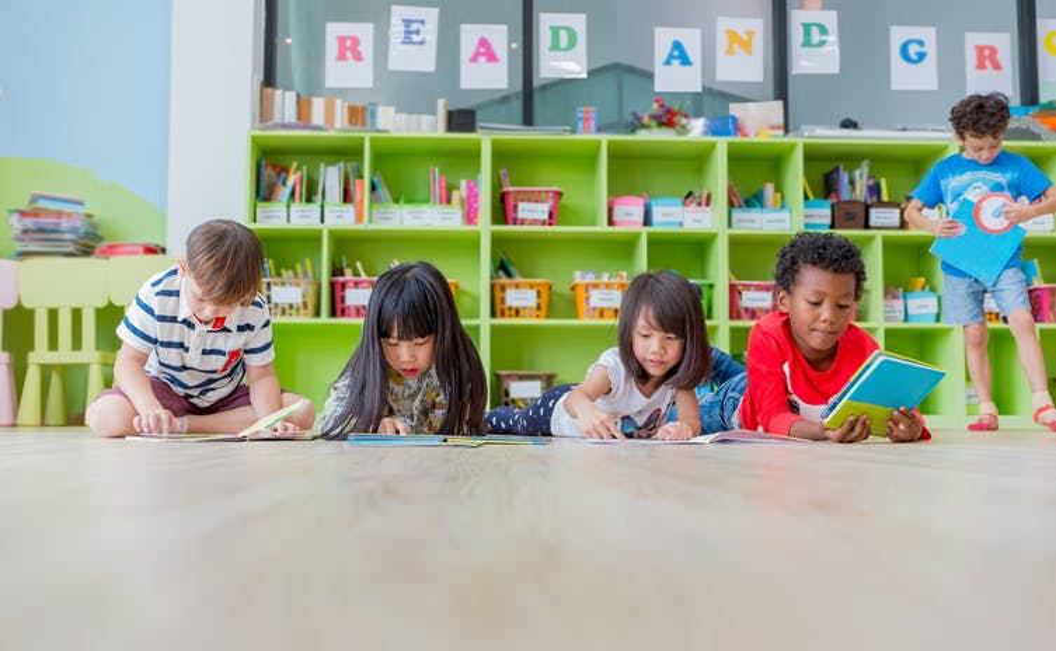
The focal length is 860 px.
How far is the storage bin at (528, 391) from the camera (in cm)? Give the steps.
Opposite edges: (495, 379), (555, 379)
Physical size ~ 22.6 cm
Apparent size = 555 - 495 = 60 px
Depth = focal length * physical size / apparent size = 860 * 22.6 / 60 = 323.9 cm
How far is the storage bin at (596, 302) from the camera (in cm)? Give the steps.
Opposite edges: (571, 287), (627, 287)
Physical size ~ 20.7 cm
Apparent size = 627 - 571 = 56 px
Depth = focal length * physical size / apparent size = 860 * 20.7 / 56 = 317.9 cm
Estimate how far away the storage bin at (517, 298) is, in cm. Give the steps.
Opposite edges: (491, 298), (549, 298)
Physical size ~ 21.6 cm
Apparent size = 549 - 491 = 58 px
Depth = focal length * physical size / apparent size = 860 * 21.6 / 58 = 320.3 cm
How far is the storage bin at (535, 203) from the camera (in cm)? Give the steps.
Opposite edges: (500, 197), (562, 198)
Physical size ~ 23.8 cm
Apparent size = sqrt((562 - 500)**2 + (198 - 197)**2) = 62 px
Depth = focal length * physical size / apparent size = 860 * 23.8 / 62 = 330.1 cm
